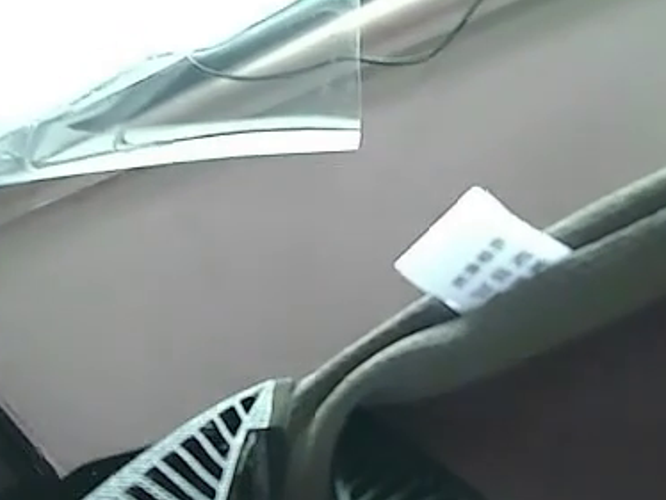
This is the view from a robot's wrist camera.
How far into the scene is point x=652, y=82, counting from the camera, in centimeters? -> 74.1 cm
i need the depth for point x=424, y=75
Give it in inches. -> 29.6 in
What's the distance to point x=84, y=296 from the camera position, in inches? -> 36.5 in
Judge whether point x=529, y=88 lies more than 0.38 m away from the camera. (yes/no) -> yes
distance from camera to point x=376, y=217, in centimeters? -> 84.2 cm
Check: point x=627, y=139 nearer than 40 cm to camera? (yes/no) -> no
